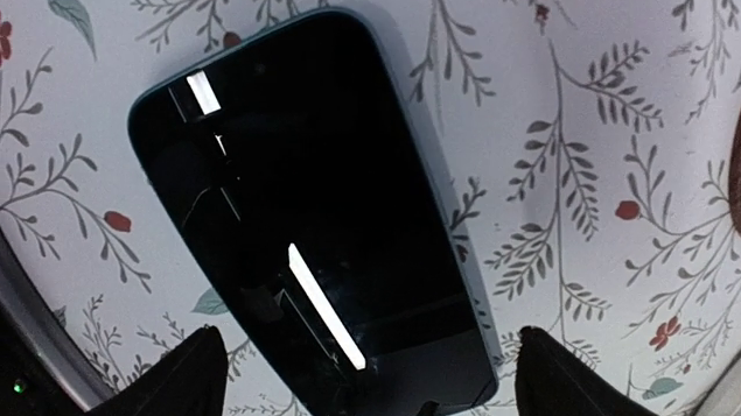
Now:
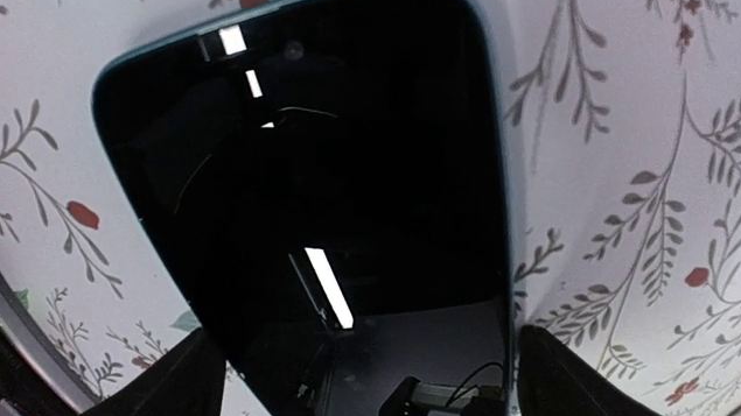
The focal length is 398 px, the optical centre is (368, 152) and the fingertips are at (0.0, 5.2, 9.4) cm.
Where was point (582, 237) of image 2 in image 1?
[500, 181]
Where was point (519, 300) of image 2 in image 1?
[463, 242]
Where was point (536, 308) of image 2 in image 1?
[480, 249]
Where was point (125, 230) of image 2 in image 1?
[153, 226]
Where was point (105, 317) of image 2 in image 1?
[136, 316]
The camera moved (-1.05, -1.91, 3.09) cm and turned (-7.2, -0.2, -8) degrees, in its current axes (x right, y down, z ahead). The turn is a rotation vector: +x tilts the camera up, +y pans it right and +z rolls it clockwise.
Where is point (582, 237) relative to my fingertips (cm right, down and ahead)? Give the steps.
In image 1: (500, 181)
Lens distortion: too large to triangulate
Depth by eye ~ 7.9 cm
Right of the camera ~ 4.8 cm
Down from the camera ~ 1.9 cm
Offset = (right, down, depth) - fingertips = (4.8, 1.9, 7.9) - (0.0, 5.2, 9.4) = (4.8, -3.3, -1.5) cm
Between the fingers? no
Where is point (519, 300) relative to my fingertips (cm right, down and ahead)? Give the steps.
In image 1: (463, 242)
Lens distortion: too large to triangulate
Depth by eye ~ 8.6 cm
Right of the camera ~ 3.6 cm
Down from the camera ~ 3.6 cm
Offset = (right, down, depth) - fingertips = (3.6, 3.6, 8.6) - (0.0, 5.2, 9.4) = (3.6, -1.6, -0.8) cm
Between the fingers? maybe
